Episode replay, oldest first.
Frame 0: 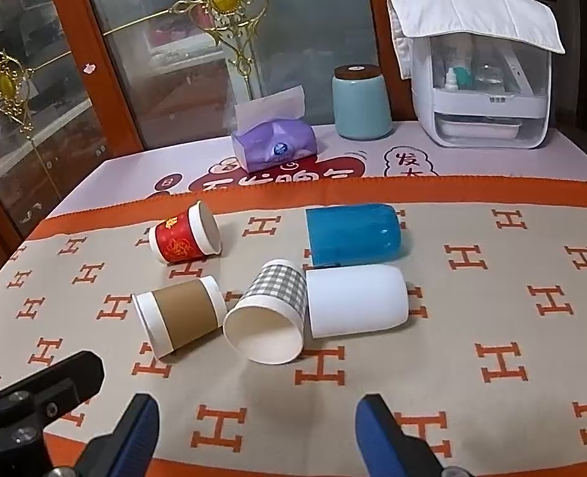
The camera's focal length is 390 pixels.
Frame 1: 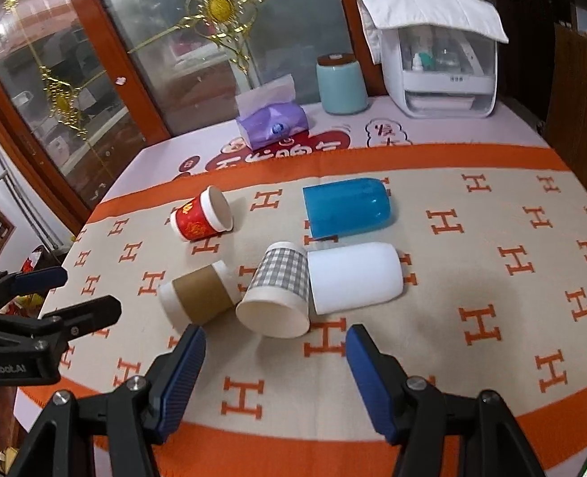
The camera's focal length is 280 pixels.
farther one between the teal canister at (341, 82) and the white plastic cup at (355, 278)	teal canister
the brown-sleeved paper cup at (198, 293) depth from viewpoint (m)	0.28
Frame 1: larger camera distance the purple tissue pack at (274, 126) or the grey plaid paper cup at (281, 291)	purple tissue pack
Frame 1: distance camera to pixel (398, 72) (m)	0.46
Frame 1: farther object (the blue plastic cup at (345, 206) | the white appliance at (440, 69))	white appliance
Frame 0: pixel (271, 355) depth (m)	0.34
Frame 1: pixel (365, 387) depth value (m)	0.09
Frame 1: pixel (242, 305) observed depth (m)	0.25
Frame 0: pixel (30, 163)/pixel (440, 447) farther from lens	pixel (30, 163)
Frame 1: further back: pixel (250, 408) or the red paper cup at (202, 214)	red paper cup at (202, 214)
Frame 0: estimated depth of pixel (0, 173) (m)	1.11
